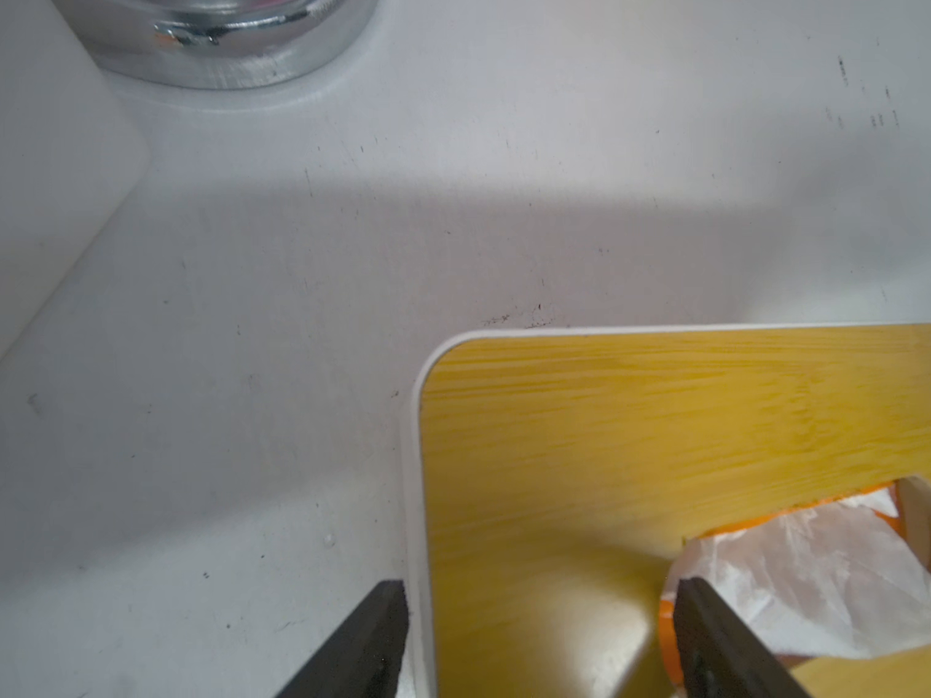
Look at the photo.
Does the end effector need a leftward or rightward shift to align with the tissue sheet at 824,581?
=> right
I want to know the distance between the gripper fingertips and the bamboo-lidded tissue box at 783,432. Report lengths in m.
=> 0.082
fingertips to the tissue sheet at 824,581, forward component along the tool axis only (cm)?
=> 1.0
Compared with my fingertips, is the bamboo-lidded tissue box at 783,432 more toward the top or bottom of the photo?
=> top
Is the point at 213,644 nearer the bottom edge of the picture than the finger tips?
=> yes
